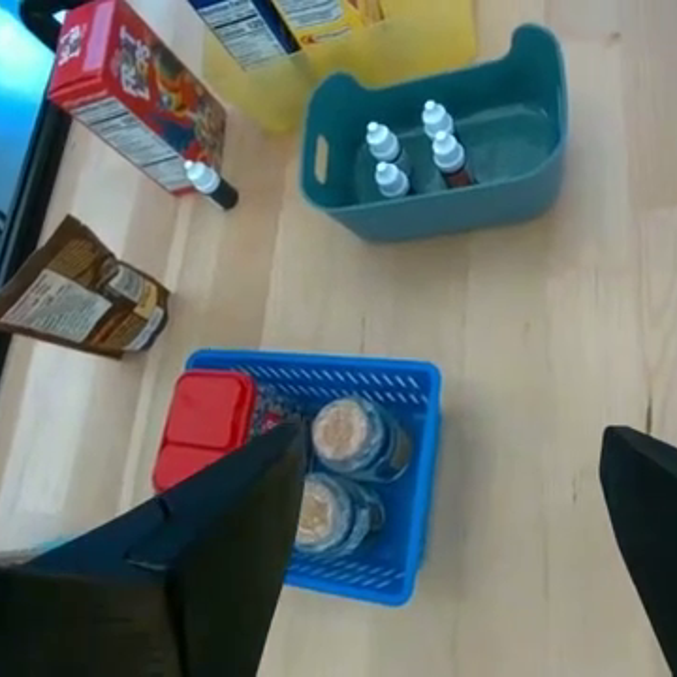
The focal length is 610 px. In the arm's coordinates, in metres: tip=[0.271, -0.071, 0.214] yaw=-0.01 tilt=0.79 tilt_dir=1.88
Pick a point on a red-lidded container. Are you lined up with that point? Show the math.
Red-lidded container: pixel (224, 410)
Going straight down, the gripper lands at: (554, 544)
Offset right in the image ≈ -0.144 m
Offset up in the image ≈ 0.061 m
Image right, in the arm's axes = (cos(yaw), sin(yaw)) = (cos(-0.01), sin(-0.01)) = (1.000, -0.010)
Image up, in the arm's axes = (-sin(yaw), cos(yaw)) = (0.010, 1.000)
Move = offset right × image right + offset up × image up = -0.144 × (1.000, -0.010) + 0.061 × (0.010, 1.000) = (-0.143, 0.062) m
New position = tip + move = (0.271, -0.071) + (-0.143, 0.062) = (0.128, -0.009) m
Length of the move = √((-0.143)² + 0.062²) = 0.156 m
Lined up (within 0.02 m)? 0.156 ≥ 0.02, so no
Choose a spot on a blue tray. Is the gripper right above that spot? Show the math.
Blue tray: pixel (371, 576)
Going straight down, the gripper lands at: (554, 544)
Offset right in the image ≈ -0.087 m
Offset up in the image ≈ -0.014 m
Image right, in the arm's axes = (cos(yaw), sin(yaw)) = (cos(-0.01), sin(-0.01)) = (1.000, -0.010)
Image up, in the arm's axes = (-sin(yaw), cos(yaw)) = (0.010, 1.000)
Move = offset right × image right + offset up × image up = -0.087 × (1.000, -0.010) + (-0.014) × (0.010, 1.000) = (-0.087, -0.013) m
New position = tip + move = (0.271, -0.071) + (-0.087, -0.013) = (0.184, -0.084) m
Length of the move = √((-0.087)² + (-0.013)²) = 0.088 m
Lined up (within 0.02 m)? 0.088 ≥ 0.02, so no
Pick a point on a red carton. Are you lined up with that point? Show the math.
Red carton: pixel (128, 91)
Going straight down, the gripper lands at: (554, 544)
Offset right in the image ≈ -0.227 m
Offset up in the image ≈ 0.274 m
Image right, in the arm's axes = (cos(yaw), sin(yaw)) = (cos(-0.01), sin(-0.01)) = (1.000, -0.010)
Image up, in the arm's axes = (-sin(yaw), cos(yaw)) = (0.010, 1.000)
Move = offset right × image right + offset up × image up = -0.227 × (1.000, -0.010) + 0.274 × (0.010, 1.000) = (-0.224, 0.276) m
New position = tip + move = (0.271, -0.071) + (-0.224, 0.276) = (0.047, 0.205) m
Length of the move = √((-0.224)² + 0.276²) = 0.355 m
Lined up (within 0.02 m)? 0.355 ≥ 0.02, so no
